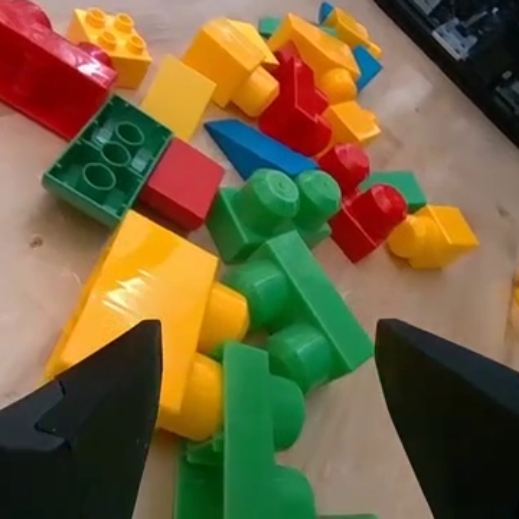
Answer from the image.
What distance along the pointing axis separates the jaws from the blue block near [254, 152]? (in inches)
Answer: About 6.6 inches.
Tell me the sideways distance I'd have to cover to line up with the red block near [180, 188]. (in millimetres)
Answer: Left: 28 millimetres.
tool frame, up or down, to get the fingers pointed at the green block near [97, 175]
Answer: Up.
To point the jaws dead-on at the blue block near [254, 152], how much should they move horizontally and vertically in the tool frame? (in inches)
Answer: Right: 0.3 inches / up: 1.0 inches.
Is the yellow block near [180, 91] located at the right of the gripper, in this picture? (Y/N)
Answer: N.
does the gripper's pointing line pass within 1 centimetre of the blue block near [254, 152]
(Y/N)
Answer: N.
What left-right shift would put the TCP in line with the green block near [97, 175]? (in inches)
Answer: Left: 2.4 inches.
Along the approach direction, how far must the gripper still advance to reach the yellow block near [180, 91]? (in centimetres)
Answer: About 16.0 centimetres.
